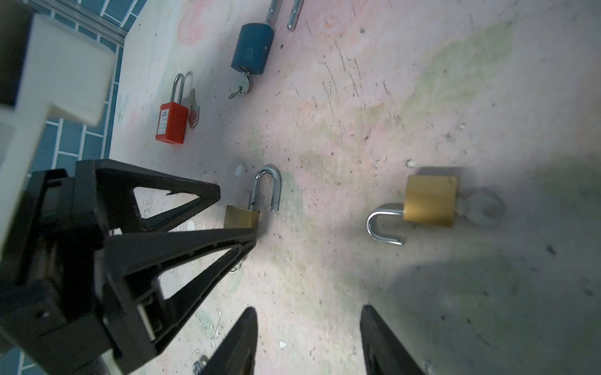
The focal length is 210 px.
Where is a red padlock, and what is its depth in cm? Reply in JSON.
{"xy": [172, 121], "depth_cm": 26.6}
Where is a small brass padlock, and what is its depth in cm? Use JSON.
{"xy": [429, 200], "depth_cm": 9.3}
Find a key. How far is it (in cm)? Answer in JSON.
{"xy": [484, 211], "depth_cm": 8.6}
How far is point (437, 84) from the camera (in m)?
0.105
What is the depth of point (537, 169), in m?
0.081
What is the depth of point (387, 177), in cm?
11.5
